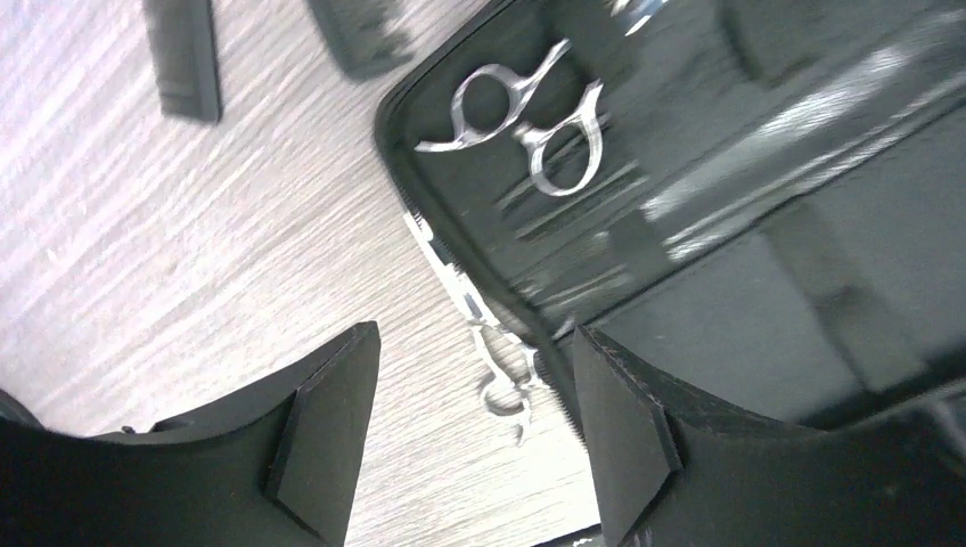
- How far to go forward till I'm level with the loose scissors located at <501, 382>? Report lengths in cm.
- 3.4 centimeters in the pointing direction.
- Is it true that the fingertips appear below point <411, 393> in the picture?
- No.
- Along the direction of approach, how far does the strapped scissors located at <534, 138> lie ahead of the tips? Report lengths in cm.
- 7.4 centimeters ahead.
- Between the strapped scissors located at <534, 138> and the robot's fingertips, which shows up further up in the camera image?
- The strapped scissors located at <534, 138> is further up in the camera image.
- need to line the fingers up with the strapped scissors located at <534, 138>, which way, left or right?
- Easy: right.
